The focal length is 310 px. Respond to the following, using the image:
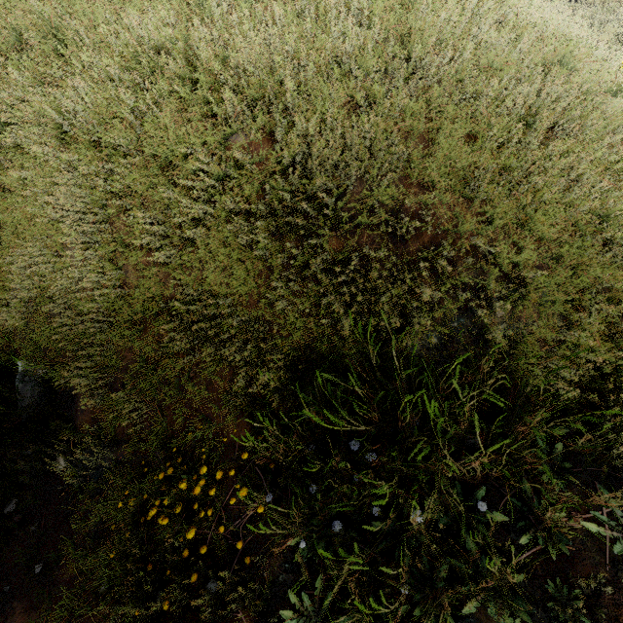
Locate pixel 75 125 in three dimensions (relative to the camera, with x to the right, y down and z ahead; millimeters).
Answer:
(-1647, -1301, 2174)

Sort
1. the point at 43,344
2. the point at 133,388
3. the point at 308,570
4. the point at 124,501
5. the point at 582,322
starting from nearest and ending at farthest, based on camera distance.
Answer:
1. the point at 308,570
2. the point at 582,322
3. the point at 124,501
4. the point at 133,388
5. the point at 43,344

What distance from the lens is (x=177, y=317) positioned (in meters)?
2.21

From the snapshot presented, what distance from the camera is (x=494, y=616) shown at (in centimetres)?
127

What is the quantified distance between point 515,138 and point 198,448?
2730 mm

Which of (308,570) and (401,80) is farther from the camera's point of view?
(401,80)

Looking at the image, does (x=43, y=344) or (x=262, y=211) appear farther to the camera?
(x=43, y=344)

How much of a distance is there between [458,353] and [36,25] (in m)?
3.53

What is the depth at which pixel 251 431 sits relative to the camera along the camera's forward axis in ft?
7.06

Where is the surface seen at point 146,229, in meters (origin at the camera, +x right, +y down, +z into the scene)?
(-1.22, -0.61, 2.30)

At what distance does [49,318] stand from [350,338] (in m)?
2.73

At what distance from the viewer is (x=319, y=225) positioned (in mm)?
1946

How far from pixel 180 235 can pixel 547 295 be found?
2.21 meters

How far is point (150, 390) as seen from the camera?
2.37m

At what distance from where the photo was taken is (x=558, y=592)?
1.28m

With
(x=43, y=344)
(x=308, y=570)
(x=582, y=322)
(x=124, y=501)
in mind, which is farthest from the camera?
(x=43, y=344)

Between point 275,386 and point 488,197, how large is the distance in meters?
1.77

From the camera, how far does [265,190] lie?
6.59 ft

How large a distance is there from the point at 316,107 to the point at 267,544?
2.50 m

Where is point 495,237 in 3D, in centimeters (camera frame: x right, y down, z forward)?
(106, -43, 178)

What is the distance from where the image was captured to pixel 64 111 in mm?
2131

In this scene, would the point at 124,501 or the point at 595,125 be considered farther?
the point at 124,501

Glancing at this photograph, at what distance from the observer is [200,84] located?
2035mm
